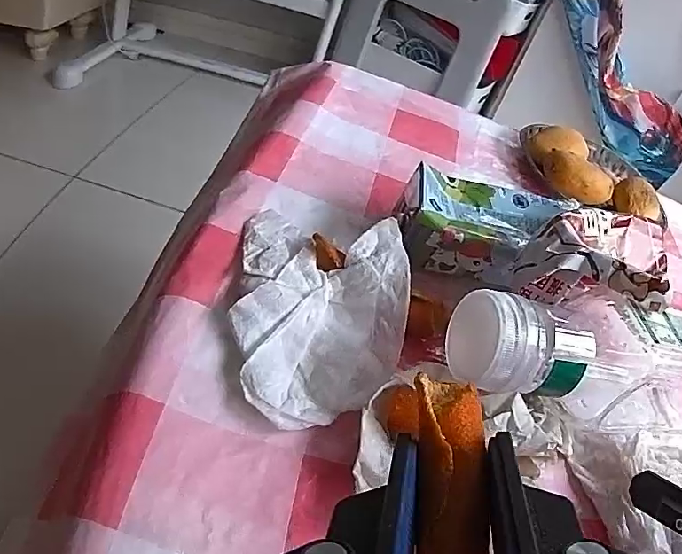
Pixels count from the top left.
Estimate the distance between the camera and the surface at column 599, row 518.
Answer:
~20.9 centimetres
Point to a pink-and-white checked cloth, then give the depth in cm.
Answer:
column 184, row 447, 19.0 centimetres
Locate a crumpled red snack wrapper with one point.
Answer:
column 591, row 260
The green-and-white carton — depth?
Answer:
~30.2 centimetres
Is there a crumpled white plastic bag in this image?
Answer:
yep
